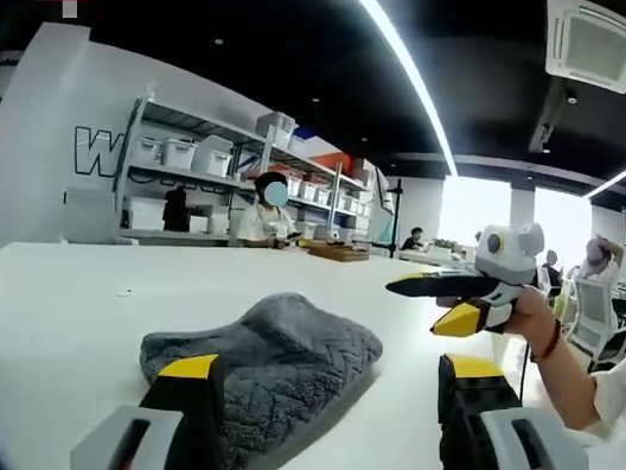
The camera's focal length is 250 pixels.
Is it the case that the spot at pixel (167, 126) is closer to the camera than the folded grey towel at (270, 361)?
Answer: No
